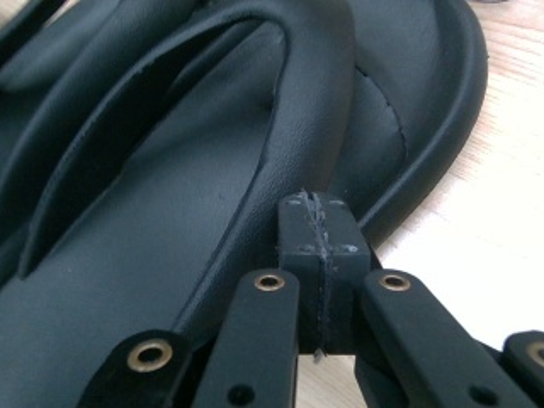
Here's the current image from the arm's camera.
<question>How far away from the viewer does point (109, 167) sit? I need it in metres.</question>
<answer>0.181</answer>
<question>Give me the range from the camera to point (402, 301). I need it in metres.</question>
<answer>0.065</answer>
<question>In this picture, how far from the camera is point (480, 332)? I need it in metres.</question>
<answer>0.127</answer>
<question>Depth reading at point (446, 320)? I need it in metres.</question>
<answer>0.060</answer>
<question>I need the actual distance from point (194, 218) to point (446, 320), not the on-screen one. I need it in metres.</question>
<answer>0.126</answer>
<question>Which is the far one, point (194, 218) or point (334, 225)?</question>
<answer>point (194, 218)</answer>
<question>How far away does point (84, 327) sit from the point where this was shot? I need it in metres.</question>
<answer>0.159</answer>
